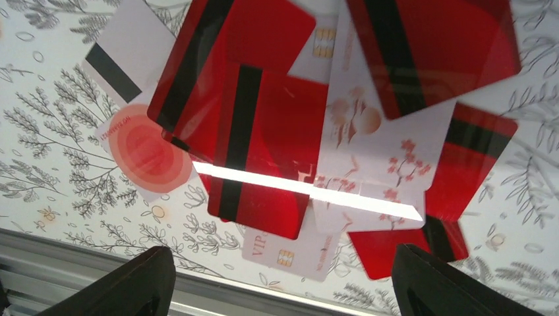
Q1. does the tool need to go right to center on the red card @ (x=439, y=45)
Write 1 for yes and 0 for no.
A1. 1

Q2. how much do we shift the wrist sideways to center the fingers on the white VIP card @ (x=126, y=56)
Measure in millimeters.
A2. 84 mm to the left

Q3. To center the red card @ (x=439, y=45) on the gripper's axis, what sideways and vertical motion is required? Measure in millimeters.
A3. 61 mm to the right; 65 mm up

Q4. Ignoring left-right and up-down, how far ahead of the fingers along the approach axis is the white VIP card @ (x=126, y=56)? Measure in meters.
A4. Roughly 0.081 m

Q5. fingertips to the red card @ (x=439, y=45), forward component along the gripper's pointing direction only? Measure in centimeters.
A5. Roughly 5.3 cm

